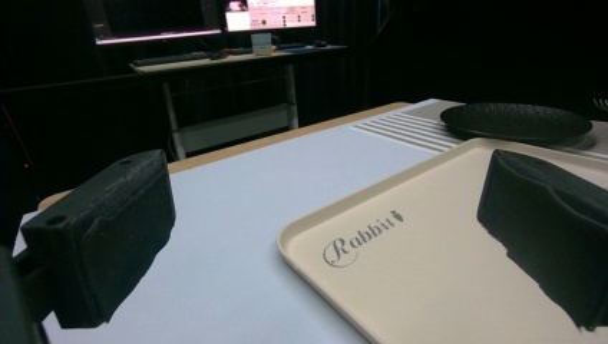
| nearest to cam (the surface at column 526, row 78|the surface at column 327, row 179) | The surface at column 327, row 179. |
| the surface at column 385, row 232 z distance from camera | 29.1 cm. |
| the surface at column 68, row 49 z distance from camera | 149.0 cm. |
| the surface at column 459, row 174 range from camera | 38.9 cm. |
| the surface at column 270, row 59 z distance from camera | 132.7 cm. |
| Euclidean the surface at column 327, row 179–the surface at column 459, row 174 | 16.6 cm. |
